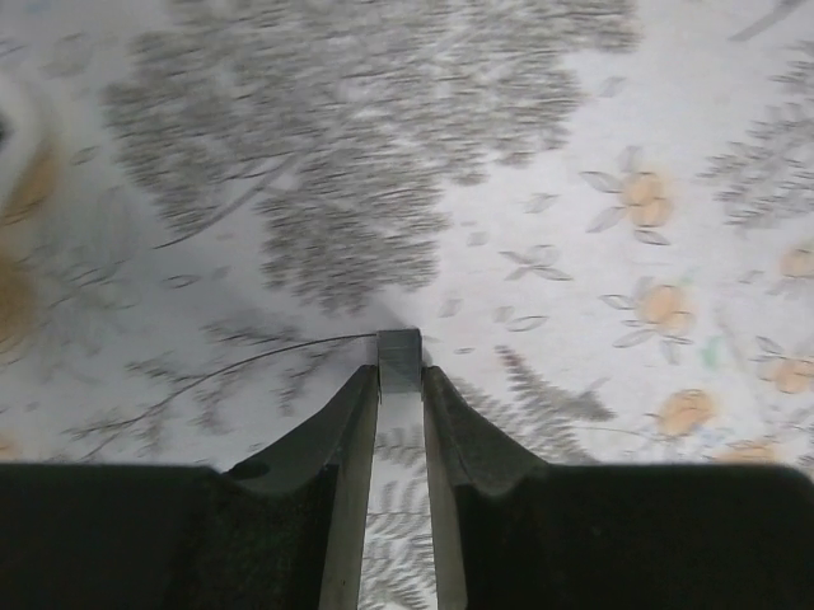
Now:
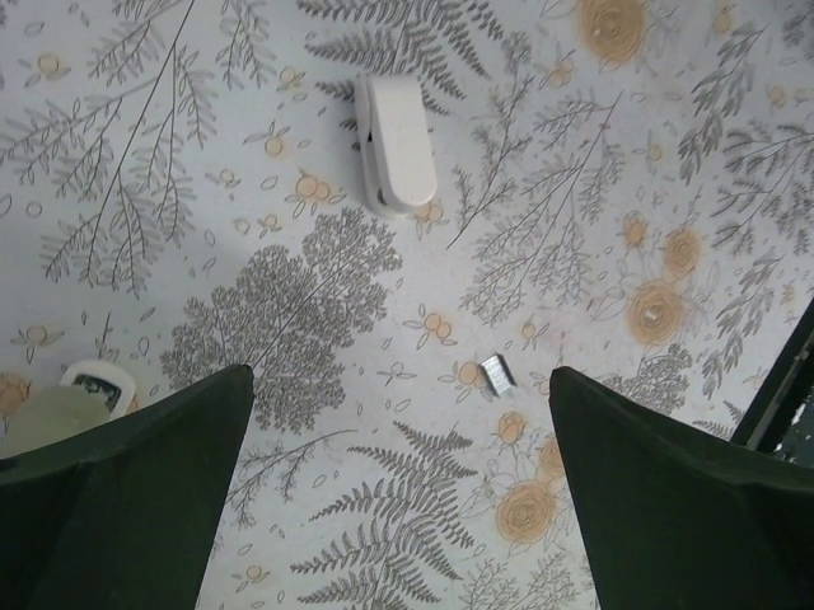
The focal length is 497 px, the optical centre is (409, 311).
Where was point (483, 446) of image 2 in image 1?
[627, 429]
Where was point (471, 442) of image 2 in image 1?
[610, 417]
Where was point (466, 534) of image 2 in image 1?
hidden
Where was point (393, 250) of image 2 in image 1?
[628, 7]
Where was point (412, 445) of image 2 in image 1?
[516, 392]
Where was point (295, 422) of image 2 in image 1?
[332, 294]
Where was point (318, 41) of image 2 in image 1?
out of view
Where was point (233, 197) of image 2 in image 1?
out of view
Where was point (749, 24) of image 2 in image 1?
out of view
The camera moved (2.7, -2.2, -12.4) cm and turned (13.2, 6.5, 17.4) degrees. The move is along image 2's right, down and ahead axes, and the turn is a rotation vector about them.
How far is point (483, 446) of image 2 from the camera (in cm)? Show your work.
Match in image 1: (627, 429)
Lens distortion: small
Corrected for the turn = (627, 429) rotated by (-13.2, -6.5, -17.4) degrees = (618, 482)
Disparity in x = 618 - 483 = 135 px
Pixels from centre = 618 - 409 = 209 px
Depth = (focal length × move right - pixels from centre × move ahead) / disparity = (497 × 2.7 - 209 × (-12.4)) / 135 = (1341.9 - (-2591.6)) / 135 = 3933.5 / 135 = 29.1 cm
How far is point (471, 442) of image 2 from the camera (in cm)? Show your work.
Match in image 1: (610, 417)
Lens distortion: small
Corrected for the turn = (610, 417) rotated by (-13.2, -6.5, -17.4) degrees = (598, 475)
Disparity in x = 598 - 471 = 127 px
Pixels from centre = 598 - 409 = 189 px
Depth = (focal length × move right - pixels from centre × move ahead) / disparity = (497 × 2.7 - 189 × (-12.4)) / 127 = (1341.9 - (-2343.6)) / 127 = 3685.5 / 127 = 29.0 cm
